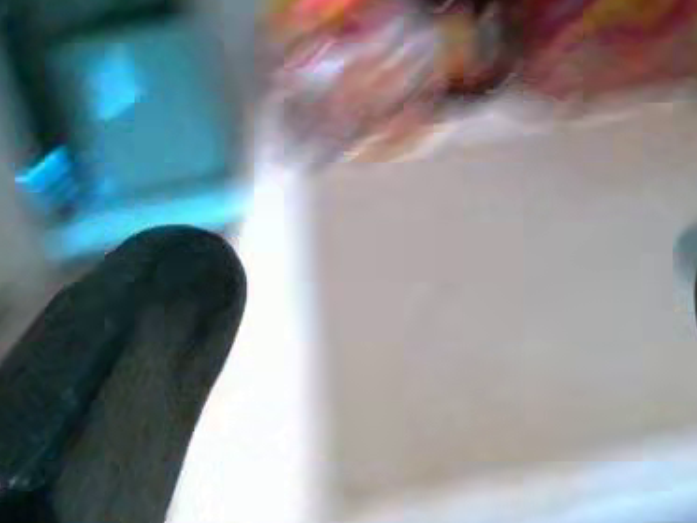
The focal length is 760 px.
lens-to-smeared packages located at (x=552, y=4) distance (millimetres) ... 458
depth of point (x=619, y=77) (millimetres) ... 477
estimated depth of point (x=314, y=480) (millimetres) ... 212
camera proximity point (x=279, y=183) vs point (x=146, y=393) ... point (x=146, y=393)
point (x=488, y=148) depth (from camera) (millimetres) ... 420
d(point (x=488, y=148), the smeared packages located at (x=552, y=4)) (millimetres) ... 116
